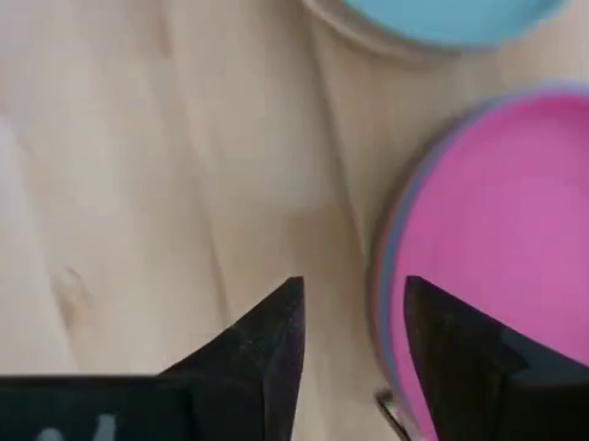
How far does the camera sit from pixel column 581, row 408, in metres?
0.040 metres.
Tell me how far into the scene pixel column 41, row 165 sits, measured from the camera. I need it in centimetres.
22.1 centimetres.
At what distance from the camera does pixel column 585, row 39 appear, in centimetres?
27.9 centimetres.
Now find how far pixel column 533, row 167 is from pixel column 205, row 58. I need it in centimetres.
19.0 centimetres.
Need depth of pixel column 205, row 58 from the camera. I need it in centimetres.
22.9 centimetres.
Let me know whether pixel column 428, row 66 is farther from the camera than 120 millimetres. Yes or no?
Yes.
